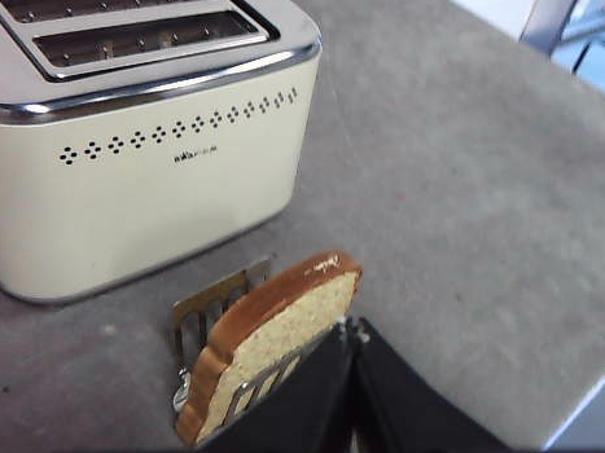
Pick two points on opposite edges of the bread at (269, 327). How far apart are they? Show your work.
Real size ≈ 12.8 cm
Edge pixels: (185, 402), (348, 257)
Size in pixels = √((348 − 185)² + (402 − 257)²) = 218 px
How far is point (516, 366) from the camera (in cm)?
48.0
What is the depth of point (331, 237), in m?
0.54
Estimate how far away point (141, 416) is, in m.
0.39
